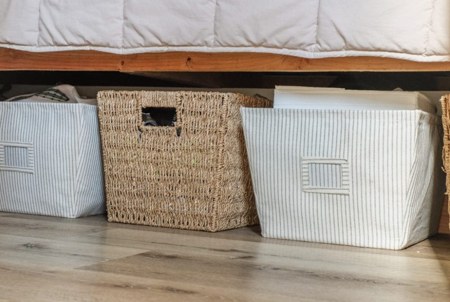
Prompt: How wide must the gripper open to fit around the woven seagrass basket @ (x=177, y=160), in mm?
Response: 284 mm

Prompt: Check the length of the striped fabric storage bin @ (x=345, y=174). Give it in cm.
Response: 35.7 cm

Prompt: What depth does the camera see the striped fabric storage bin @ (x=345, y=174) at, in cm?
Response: 150.8 cm

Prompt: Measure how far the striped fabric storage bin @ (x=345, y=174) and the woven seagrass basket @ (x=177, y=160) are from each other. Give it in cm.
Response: 34.6 cm

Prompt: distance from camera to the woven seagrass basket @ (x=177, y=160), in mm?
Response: 1648 mm

